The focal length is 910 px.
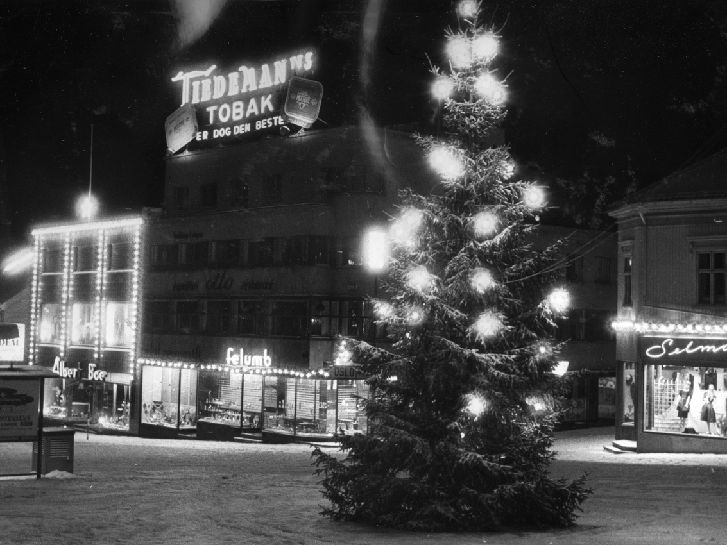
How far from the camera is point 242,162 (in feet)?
156

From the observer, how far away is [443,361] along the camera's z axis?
557 inches

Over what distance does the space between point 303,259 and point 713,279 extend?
59.4 ft

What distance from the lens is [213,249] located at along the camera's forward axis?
46564 mm

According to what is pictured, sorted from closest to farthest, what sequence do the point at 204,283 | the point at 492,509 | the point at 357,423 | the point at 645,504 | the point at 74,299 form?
the point at 492,509 < the point at 645,504 < the point at 357,423 < the point at 204,283 < the point at 74,299

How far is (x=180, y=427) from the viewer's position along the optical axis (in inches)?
1839

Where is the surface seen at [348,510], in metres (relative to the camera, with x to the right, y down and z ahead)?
(-0.25, 3.89, 14.86)

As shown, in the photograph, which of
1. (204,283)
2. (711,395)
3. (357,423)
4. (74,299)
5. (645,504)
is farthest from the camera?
(74,299)

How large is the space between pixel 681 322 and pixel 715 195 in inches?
173

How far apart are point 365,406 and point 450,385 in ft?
4.92

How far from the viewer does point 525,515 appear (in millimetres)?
14342

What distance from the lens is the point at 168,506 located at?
15832 millimetres

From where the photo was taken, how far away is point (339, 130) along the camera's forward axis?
42.4 m

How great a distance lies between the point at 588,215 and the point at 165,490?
122ft

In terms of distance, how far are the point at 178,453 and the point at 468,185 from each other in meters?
17.5

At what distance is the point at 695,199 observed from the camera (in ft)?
98.8

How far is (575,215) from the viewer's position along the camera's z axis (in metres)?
50.3

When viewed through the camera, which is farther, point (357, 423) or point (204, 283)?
point (204, 283)

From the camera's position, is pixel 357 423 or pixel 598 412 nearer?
pixel 357 423

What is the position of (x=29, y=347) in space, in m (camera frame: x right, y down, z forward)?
(-21.52, 4.86, 58.51)

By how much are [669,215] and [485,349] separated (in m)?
18.8

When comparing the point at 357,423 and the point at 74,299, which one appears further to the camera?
the point at 74,299

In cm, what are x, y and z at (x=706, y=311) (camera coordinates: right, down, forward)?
(1134, 128, 3022)
